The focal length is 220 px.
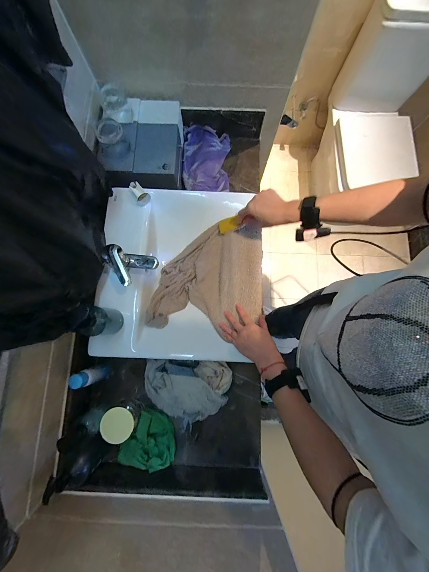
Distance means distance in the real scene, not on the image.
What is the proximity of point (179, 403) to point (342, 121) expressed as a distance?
1.494 metres

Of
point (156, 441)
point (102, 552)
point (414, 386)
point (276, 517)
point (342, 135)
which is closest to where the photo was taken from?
point (414, 386)

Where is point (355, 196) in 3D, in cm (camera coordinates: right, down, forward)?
(27.1, -17.2, 42.7)

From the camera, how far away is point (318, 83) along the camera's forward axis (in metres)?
1.258

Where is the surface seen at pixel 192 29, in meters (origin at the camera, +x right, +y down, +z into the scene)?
(-0.053, -0.616, 0.536)

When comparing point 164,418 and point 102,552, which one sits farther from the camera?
point 164,418

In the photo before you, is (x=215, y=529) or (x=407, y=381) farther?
(x=215, y=529)

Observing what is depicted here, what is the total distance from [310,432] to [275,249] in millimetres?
1262

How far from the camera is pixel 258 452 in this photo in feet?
2.122

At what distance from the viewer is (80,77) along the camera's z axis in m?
0.600

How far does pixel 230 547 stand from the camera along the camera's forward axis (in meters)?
0.418

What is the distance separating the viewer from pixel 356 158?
121.3cm

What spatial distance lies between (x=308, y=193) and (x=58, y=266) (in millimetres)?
1763

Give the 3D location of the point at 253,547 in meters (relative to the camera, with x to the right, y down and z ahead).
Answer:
(0.072, 0.488, 0.417)

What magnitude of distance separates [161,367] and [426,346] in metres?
0.593

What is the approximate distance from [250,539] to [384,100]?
6.131 feet

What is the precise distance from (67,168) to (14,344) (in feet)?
1.082

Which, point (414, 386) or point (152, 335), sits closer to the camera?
point (414, 386)

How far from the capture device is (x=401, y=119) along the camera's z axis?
1.145 metres

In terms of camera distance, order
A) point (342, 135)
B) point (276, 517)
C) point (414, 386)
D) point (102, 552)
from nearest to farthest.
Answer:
point (414, 386) < point (102, 552) < point (276, 517) < point (342, 135)

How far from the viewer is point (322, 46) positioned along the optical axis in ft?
3.579

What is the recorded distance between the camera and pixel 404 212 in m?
0.399

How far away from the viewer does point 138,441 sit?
618 mm
